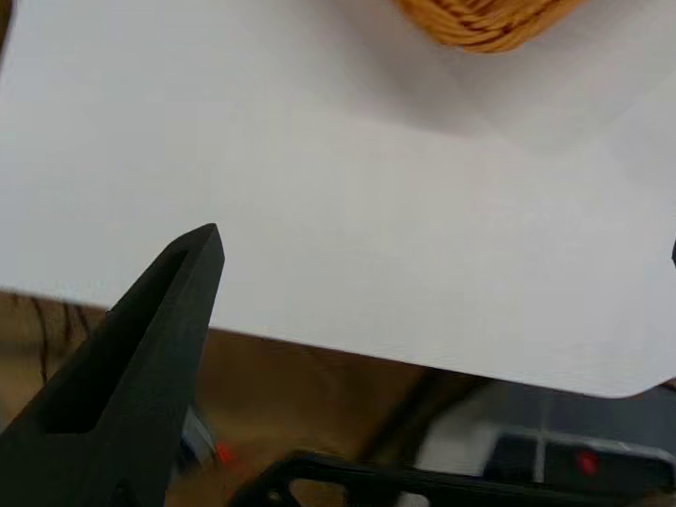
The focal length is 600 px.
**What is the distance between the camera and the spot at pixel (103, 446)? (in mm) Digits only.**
74

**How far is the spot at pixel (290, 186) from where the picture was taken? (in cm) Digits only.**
36.4

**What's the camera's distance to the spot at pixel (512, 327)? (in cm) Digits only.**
35.4

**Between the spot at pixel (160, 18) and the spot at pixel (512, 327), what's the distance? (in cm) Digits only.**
27.9

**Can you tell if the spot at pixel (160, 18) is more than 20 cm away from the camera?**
yes

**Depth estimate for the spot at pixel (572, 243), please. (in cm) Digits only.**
35.9

